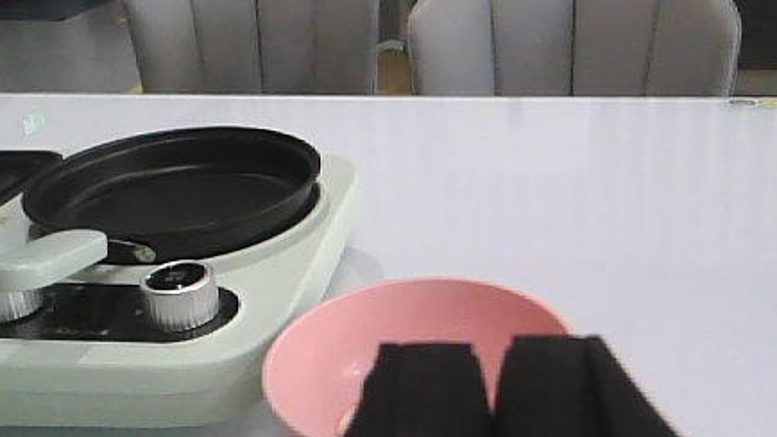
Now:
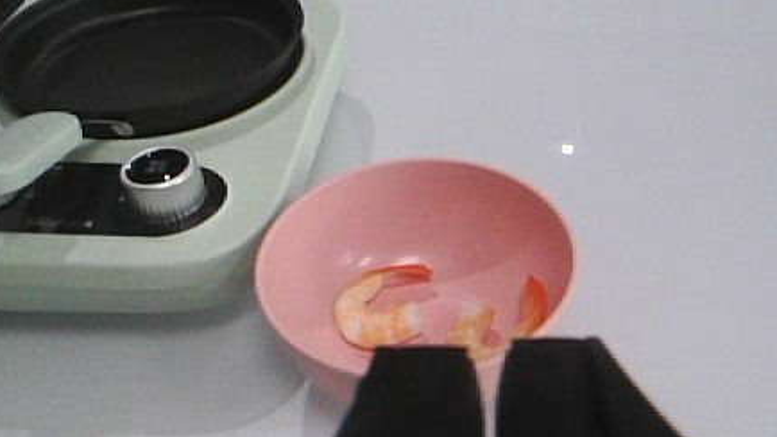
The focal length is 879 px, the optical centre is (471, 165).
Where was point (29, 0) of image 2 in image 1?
[67, 155]
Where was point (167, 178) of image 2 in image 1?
[184, 286]
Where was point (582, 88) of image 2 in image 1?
[586, 244]
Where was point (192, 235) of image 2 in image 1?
[204, 340]
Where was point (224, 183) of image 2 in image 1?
[238, 299]
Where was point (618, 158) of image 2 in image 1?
[623, 302]
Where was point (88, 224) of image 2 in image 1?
[104, 333]
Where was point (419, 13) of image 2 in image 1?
[429, 184]
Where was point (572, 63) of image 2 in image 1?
[575, 223]
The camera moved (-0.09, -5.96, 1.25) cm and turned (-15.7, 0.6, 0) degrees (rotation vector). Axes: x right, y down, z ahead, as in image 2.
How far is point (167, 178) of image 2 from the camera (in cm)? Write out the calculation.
Match in image 1: (184, 286)
Lens distortion: small
With the camera's turn undone = (184, 286) rotated by (15.7, -0.6, 0) degrees = (174, 44)
Disparity in y = 44 - 178 = -134 px
Pixels from centre = 44 - 165 = -121 px
Depth = (focal length · move down - pixels from centre · move ahead) / disparity = (879 · (-5.96) - (-121) · 1.25) / (-134) = (-5238.84 - (-151.25)) / (-134) = -5087.59 / (-134) = 38.0 cm
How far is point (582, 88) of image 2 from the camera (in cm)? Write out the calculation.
Match in image 1: (586, 244)
Lens distortion: small
With the camera's turn undone = (586, 244) rotated by (15.7, -0.6, 0) degrees = (578, 1)
Disparity in y = 1 - 88 = -87 px
Pixels from centre = 1 - 165 = -164 px
Depth = (focal length · move down - pixels from centre · move ahead) / disparity = (879 · (-5.96) - (-164) · 1.25) / (-87) = (-5238.84 - (-205)) / (-87) = -5033.84 / (-87) = 57.9 cm
